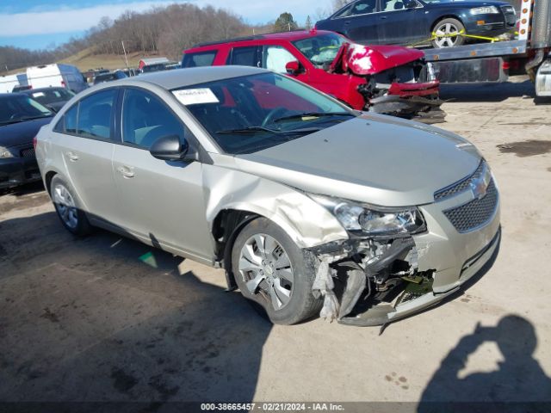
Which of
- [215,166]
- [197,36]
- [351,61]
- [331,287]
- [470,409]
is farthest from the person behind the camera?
[197,36]

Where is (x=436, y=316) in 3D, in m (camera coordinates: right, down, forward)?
(1.07, 0.73, 3.15)

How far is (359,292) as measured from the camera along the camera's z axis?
9.15 feet

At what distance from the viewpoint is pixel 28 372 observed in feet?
10.2

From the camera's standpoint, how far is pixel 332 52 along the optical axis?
327 inches

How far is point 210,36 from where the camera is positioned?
216 ft

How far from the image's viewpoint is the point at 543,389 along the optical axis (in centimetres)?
246

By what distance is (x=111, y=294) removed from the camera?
4012mm

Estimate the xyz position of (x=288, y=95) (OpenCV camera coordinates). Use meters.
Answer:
(0.12, -1.01, 4.29)

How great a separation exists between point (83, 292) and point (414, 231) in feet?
9.46

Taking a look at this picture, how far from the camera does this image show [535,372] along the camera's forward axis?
257 cm

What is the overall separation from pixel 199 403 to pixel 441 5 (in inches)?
406

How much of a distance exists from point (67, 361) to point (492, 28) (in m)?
10.3

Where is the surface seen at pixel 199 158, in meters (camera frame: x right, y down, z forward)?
(-0.55, -0.35, 3.43)

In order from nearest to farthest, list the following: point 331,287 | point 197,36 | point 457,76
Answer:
point 331,287 → point 457,76 → point 197,36

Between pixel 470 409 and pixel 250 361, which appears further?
pixel 250 361

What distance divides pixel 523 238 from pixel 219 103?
9.23 ft

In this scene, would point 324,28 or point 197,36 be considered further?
point 197,36

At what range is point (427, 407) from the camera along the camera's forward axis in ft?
8.01

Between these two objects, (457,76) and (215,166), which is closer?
(215,166)

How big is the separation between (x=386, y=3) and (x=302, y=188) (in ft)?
32.5

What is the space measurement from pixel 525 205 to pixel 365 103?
3737 mm

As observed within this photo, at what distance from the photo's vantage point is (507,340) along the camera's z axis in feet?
9.34
